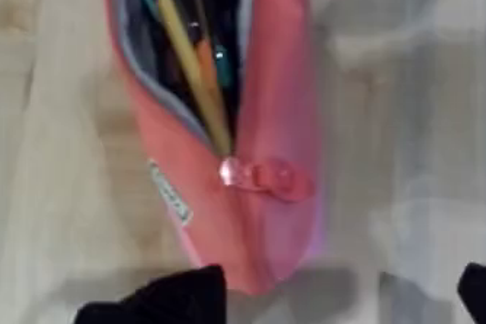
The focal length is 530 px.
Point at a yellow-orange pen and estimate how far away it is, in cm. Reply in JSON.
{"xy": [195, 66], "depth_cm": 28.1}
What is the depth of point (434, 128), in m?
0.33
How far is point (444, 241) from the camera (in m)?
0.32
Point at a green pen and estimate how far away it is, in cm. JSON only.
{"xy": [224, 63], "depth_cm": 29.4}
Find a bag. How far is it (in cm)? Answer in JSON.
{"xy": [258, 137], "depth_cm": 23.0}
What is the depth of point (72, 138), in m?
0.32
